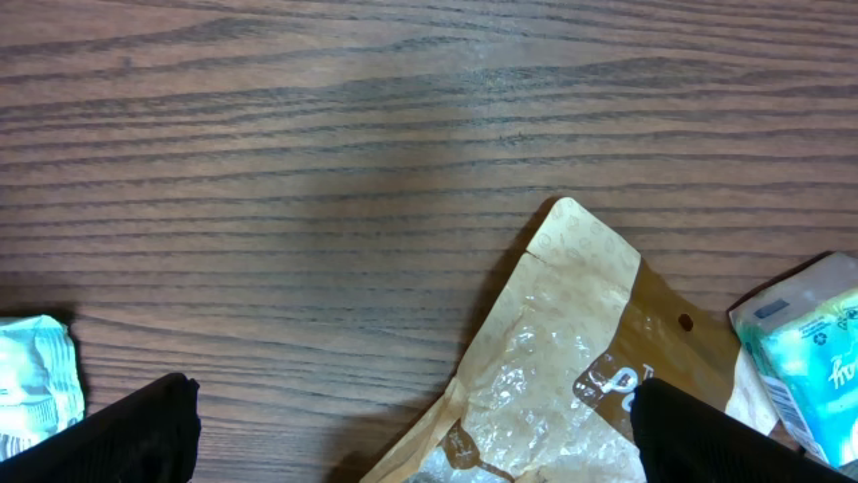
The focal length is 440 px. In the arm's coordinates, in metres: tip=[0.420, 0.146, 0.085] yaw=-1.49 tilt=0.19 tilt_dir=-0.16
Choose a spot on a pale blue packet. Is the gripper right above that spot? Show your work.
Pale blue packet: pixel (797, 321)
Where the gripper would land: (416, 270)
Offset right in the image ≈ 0.146 m
Offset up in the image ≈ -0.012 m
Image right, in the arm's axes = (cos(yaw), sin(yaw)) = (cos(-1.49), sin(-1.49)) = (0.081, -0.997)
Image up, in the arm's axes = (-sin(yaw), cos(yaw)) = (0.997, 0.081)
Move = offset right × image right + offset up × image up = 0.146 × (0.081, -0.997) + (-0.012) × (0.997, 0.081) = (0.000, -0.147) m
Goal = tip + move = (0.420, 0.146) + (0.000, -0.147) = (0.420, -0.001) m
Distance to move = √(0.000² + (-0.147)²) = 0.147 m
Lined up (within 0.02 m)? 0.147 ≥ 0.02, so no
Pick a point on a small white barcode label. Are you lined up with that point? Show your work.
Small white barcode label: pixel (779, 391)
Where the gripper would land: (416, 270)
Offset right in the image ≈ 0.152 m
Offset up in the image ≈ -0.046 m
Image right, in the arm's axes = (cos(yaw), sin(yaw)) = (cos(-1.49), sin(-1.49)) = (0.081, -0.997)
Image up, in the arm's axes = (-sin(yaw), cos(yaw)) = (0.997, 0.081)
Move = offset right × image right + offset up × image up = 0.152 × (0.081, -0.997) + (-0.046) × (0.997, 0.081) = (-0.034, -0.155) m
Goal = tip + move = (0.420, 0.146) + (-0.034, -0.155) = (0.386, -0.009) m
Distance to move = √((-0.034)² + (-0.155)²) = 0.159 m
Lined up (within 0.02 m)? 0.159 ≥ 0.02, so no
